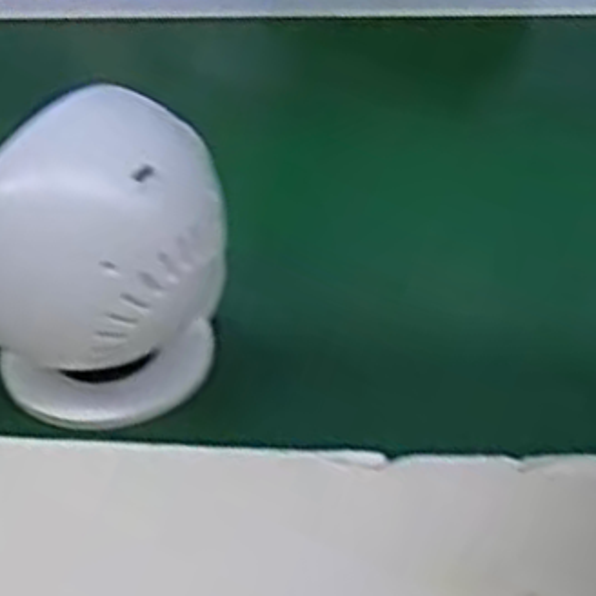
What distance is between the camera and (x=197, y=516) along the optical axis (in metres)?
0.461

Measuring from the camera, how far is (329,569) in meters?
0.442

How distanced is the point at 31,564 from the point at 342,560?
0.352 feet

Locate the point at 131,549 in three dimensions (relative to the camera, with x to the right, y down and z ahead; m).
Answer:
(-0.059, 0.088, 0.450)

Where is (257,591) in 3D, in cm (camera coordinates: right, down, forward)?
(-1.4, 9.8, 43.7)

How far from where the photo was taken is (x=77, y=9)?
83.3cm

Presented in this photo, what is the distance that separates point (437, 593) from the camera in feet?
1.415

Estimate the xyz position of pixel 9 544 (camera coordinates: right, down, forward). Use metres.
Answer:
(-0.102, 0.087, 0.449)

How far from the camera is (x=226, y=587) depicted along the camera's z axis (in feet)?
1.435

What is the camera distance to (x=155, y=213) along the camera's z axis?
0.447m

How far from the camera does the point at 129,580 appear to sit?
439 mm

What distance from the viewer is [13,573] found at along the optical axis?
1.445 feet

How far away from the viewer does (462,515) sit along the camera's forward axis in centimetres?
45.1
